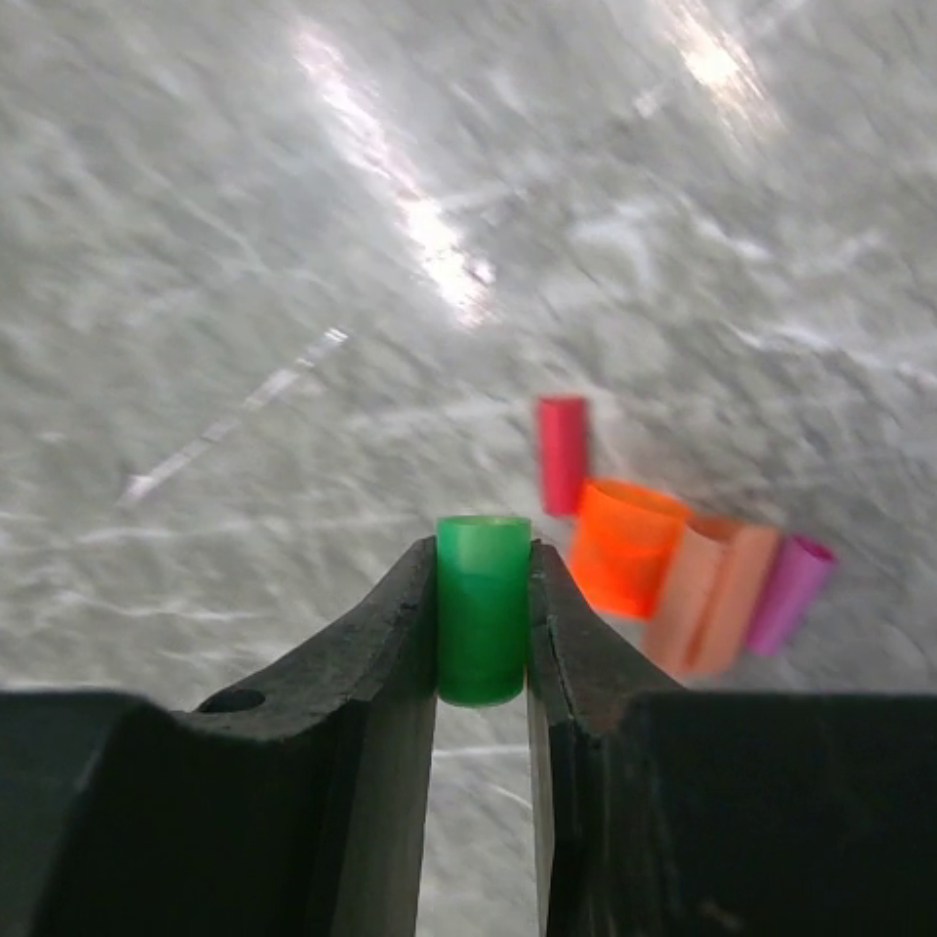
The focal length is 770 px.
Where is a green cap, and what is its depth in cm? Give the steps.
Location: (481, 551)
Endpoints: (484, 516), (484, 703)
Apparent size = 703 - 516 = 187 px
True size ≈ 3.2 cm
Distance = focal length · true size / apparent size = 770 · 3.2 / 187 = 13.2 cm
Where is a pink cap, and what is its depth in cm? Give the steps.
Location: (801, 567)
Endpoints: (768, 655), (813, 541)
Apparent size = √((813 - 768)² + (655 - 541)²) = 123 px
True size ≈ 3.1 cm
Distance = focal length · true size / apparent size = 770 · 3.1 / 123 = 19.4 cm
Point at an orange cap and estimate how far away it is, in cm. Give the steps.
Location: (627, 531)
Endpoints: (576, 533), (666, 563)
Apparent size = √((666 - 576)² + (563 - 533)²) = 95 px
True size ≈ 2.4 cm
Distance = focal length · true size / apparent size = 770 · 2.4 / 95 = 19.5 cm
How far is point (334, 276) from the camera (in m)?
0.210
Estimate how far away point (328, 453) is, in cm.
22.5
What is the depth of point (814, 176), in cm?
17.1
